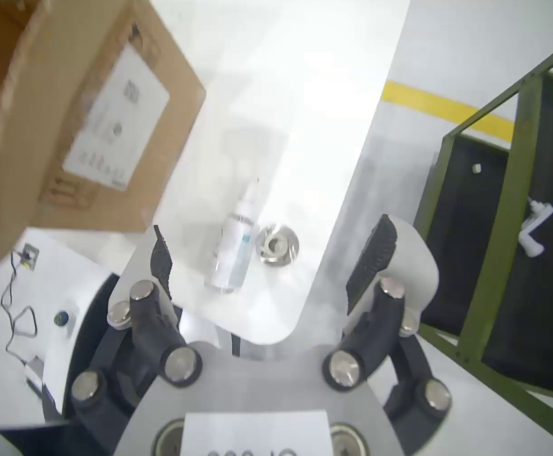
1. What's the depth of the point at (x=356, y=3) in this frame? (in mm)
293 mm
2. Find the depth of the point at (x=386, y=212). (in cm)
86.4 cm
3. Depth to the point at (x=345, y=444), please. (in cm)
4.8 cm
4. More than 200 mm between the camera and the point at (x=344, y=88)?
yes
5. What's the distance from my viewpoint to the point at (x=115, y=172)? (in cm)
22.1 cm
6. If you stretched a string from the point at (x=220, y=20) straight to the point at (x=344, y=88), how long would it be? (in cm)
23.2 cm
